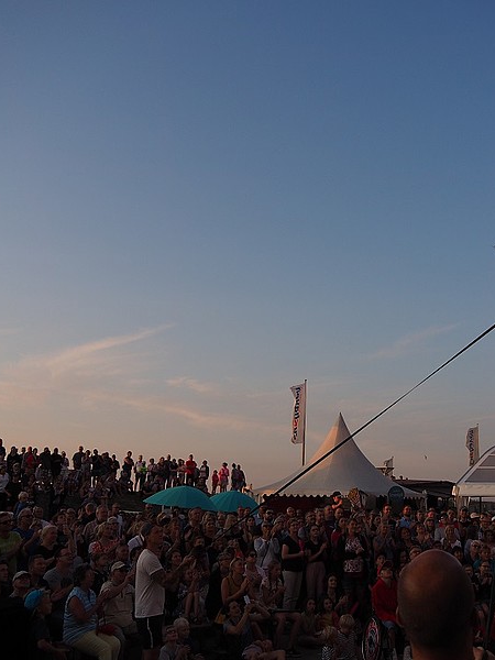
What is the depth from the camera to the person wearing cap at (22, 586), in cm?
627.1
